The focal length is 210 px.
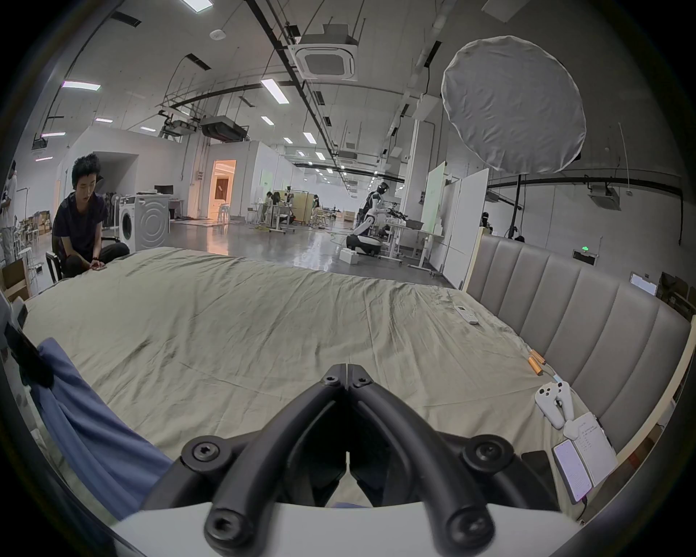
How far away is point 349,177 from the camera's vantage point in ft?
22.068

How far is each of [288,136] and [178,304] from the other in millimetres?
8193

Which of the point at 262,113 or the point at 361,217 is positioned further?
the point at 262,113

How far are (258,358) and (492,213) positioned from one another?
9664mm

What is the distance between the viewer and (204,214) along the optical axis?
6.024 metres

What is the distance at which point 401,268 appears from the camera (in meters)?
3.580

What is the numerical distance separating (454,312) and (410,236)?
15.257 ft

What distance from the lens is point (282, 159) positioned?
6686 mm

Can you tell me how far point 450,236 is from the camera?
10.573 feet

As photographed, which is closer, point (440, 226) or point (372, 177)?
point (440, 226)

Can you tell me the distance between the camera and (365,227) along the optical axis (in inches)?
158.07

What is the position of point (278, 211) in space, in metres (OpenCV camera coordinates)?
(-2.135, -2.059, 5.906)

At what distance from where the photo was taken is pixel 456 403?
1.069 ft

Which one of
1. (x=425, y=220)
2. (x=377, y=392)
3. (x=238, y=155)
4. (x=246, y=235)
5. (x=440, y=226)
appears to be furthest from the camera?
(x=238, y=155)

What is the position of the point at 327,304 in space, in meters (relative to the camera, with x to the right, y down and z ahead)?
(-0.068, 0.086, 0.678)

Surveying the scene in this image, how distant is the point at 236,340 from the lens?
1.346ft

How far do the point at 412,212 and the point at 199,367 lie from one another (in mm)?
5935

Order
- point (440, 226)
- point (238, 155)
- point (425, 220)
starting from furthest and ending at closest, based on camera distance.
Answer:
point (238, 155)
point (425, 220)
point (440, 226)

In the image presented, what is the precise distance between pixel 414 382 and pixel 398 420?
1.264 feet

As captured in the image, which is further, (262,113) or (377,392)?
(262,113)

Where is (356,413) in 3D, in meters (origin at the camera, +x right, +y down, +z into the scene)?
(0.004, 0.059, 0.078)

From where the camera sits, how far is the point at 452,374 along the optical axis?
41.3cm

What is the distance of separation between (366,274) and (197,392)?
8.841 feet
